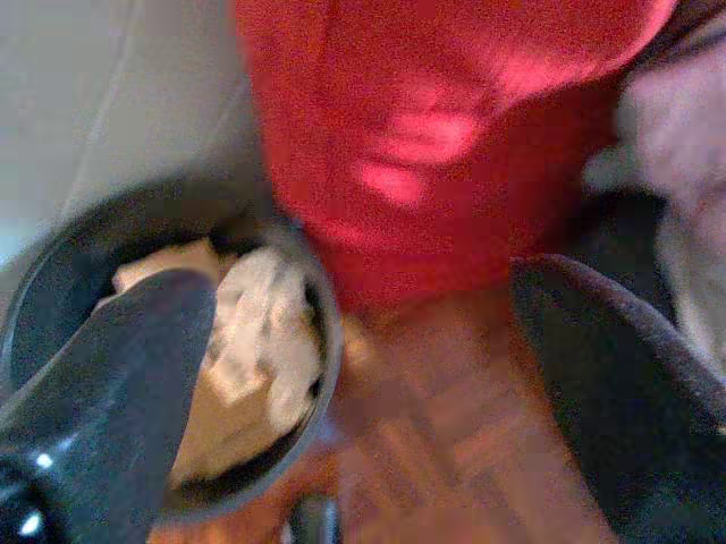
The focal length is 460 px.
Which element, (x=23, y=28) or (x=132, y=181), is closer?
(x=23, y=28)

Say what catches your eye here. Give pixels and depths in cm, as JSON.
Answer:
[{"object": "bin", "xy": [261, 340], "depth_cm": 55.1}]

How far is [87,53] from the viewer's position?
0.296 meters

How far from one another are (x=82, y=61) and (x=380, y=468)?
637 millimetres

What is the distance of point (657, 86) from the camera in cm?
31.1

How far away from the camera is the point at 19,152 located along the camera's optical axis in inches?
13.17

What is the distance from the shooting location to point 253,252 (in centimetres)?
54.3

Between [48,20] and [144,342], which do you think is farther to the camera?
[48,20]

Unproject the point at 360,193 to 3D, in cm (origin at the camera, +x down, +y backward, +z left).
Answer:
(-5.5, -35.2, 0.1)

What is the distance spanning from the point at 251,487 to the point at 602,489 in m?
0.374

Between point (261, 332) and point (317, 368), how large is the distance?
9.3 cm

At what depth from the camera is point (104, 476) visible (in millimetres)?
60

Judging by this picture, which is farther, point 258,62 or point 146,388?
point 258,62

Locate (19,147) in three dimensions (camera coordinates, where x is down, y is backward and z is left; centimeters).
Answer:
(-8.4, -33.0, 24.6)

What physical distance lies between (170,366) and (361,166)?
0.253m

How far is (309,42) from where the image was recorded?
21.2 cm

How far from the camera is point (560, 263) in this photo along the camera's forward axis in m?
0.089

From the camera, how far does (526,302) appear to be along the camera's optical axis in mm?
98
